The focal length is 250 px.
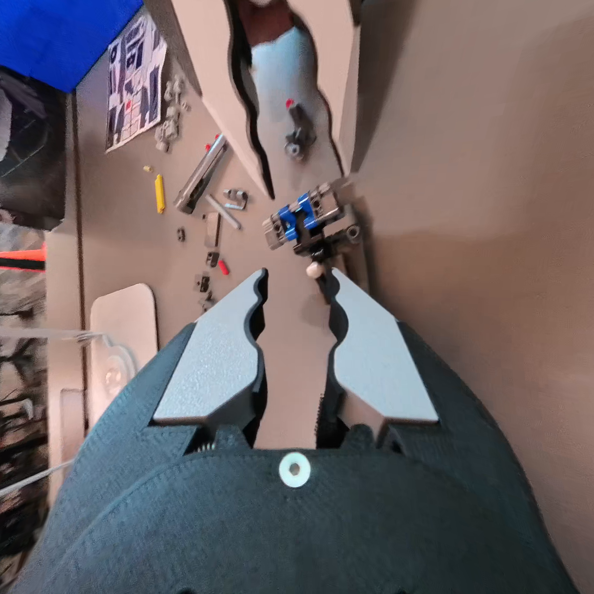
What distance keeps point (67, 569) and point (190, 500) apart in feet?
0.059

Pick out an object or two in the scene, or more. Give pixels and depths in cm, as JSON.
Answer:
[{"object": "sticker sheet", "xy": [133, 86], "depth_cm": 31.9}]

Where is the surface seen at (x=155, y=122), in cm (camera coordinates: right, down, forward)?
(-15.9, -19.7, 28.1)

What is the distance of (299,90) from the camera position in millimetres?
193

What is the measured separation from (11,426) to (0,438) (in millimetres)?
244

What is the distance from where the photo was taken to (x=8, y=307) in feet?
10.888

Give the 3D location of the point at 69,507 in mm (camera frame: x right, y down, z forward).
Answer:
(-43, 40, 47)

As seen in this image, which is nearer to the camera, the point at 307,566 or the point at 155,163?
the point at 307,566

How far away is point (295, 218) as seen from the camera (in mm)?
172

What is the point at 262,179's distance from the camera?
161 millimetres

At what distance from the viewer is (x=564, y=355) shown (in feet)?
0.379

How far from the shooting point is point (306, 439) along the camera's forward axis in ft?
0.607

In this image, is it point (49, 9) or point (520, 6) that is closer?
point (520, 6)

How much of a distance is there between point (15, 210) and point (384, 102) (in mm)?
555

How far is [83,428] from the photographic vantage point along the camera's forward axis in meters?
0.386

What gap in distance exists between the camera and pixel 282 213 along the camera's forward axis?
0.563 ft

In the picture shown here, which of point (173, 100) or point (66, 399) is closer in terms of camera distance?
point (173, 100)

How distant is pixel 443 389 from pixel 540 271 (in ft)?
0.329
